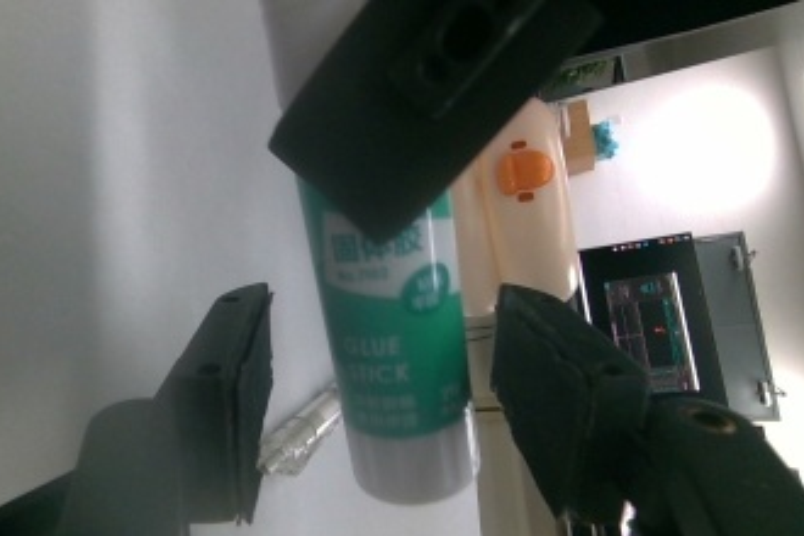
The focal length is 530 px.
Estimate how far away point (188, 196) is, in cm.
15.1
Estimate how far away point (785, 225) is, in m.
3.398
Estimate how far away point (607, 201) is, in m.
3.723
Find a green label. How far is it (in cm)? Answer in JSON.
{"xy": [388, 283], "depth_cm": 8.1}
